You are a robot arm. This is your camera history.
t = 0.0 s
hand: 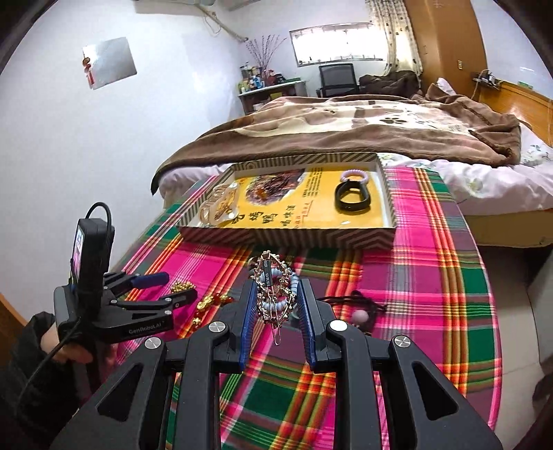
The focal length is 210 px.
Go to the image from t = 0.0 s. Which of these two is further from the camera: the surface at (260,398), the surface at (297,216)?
the surface at (297,216)
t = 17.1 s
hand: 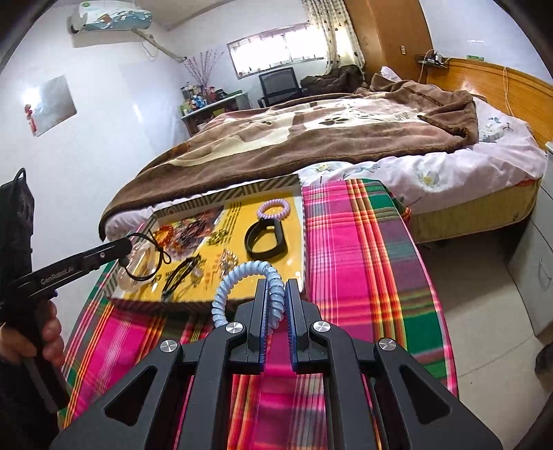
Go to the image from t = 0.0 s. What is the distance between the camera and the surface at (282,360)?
16.7 cm
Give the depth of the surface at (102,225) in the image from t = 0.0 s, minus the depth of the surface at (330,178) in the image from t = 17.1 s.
-33.6 cm
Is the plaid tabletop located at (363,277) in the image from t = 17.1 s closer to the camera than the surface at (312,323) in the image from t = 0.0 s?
no
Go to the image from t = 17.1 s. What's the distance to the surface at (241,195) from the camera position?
38.3 cm
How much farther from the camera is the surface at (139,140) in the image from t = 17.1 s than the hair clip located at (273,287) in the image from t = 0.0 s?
137.0 cm
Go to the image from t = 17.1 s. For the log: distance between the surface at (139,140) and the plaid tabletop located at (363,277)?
203.9 cm
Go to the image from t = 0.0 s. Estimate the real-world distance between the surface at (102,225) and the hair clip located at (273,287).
14.9 cm
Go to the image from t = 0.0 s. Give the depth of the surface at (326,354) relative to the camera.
6.8 cm
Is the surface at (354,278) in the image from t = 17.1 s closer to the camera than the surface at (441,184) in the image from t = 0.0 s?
yes
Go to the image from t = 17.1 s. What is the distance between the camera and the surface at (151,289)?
28.1 cm
